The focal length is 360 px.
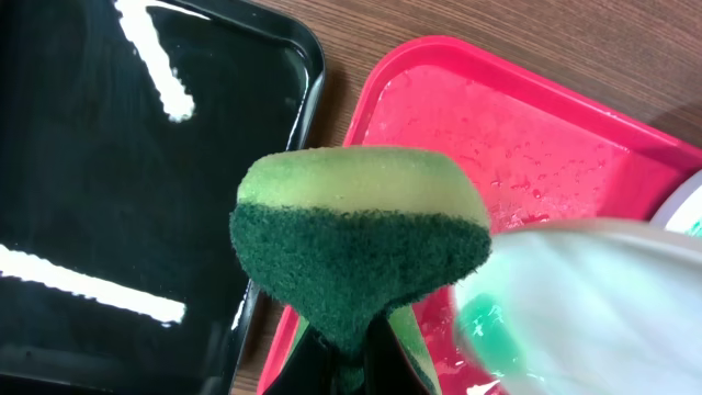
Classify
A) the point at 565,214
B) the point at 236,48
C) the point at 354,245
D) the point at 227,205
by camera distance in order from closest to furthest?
the point at 354,245 → the point at 236,48 → the point at 227,205 → the point at 565,214

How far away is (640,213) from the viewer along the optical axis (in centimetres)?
27.0

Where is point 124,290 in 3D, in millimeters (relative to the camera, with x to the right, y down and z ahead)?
(-150, 61, 233)

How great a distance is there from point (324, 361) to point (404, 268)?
2.4 cm

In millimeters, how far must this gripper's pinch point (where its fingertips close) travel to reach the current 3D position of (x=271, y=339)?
181

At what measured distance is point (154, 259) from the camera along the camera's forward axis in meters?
0.232

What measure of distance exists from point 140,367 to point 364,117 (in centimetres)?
23.1

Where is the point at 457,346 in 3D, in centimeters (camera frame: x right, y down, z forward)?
(8.1, 11.4, 27.3)

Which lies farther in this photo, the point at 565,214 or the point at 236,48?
the point at 565,214

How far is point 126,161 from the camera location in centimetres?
21.6

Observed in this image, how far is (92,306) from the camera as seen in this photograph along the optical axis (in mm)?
233

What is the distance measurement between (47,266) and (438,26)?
0.291 metres

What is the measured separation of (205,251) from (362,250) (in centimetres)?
19.3

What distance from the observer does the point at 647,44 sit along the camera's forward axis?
24.5 centimetres

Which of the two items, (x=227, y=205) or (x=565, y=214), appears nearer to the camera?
(x=227, y=205)

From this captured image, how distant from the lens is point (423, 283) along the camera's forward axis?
0.249 ft

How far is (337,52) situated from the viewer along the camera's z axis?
8.69 inches

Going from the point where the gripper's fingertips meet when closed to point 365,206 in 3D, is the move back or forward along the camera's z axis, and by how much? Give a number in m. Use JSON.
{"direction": "back", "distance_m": 0.023}

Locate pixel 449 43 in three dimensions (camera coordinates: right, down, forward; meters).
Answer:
(0.058, -0.092, 0.211)

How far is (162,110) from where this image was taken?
0.698 feet

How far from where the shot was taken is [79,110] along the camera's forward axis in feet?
0.679

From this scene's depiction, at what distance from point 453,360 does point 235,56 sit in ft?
0.872

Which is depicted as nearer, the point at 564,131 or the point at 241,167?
the point at 241,167

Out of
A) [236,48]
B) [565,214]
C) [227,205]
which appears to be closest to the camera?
[236,48]

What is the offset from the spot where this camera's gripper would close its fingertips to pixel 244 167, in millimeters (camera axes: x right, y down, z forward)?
(-68, -53, 131)

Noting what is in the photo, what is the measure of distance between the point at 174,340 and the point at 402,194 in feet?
0.783

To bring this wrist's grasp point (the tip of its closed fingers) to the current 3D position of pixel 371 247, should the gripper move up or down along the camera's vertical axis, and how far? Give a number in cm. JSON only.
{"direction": "up", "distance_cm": 2.4}
